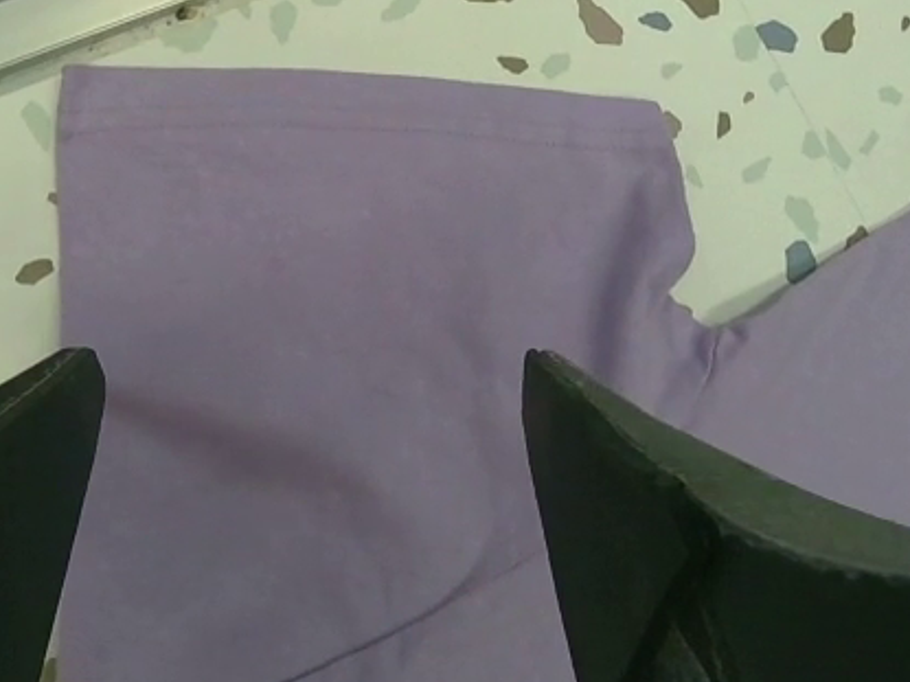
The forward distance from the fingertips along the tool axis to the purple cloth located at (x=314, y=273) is 7.7 centimeters.
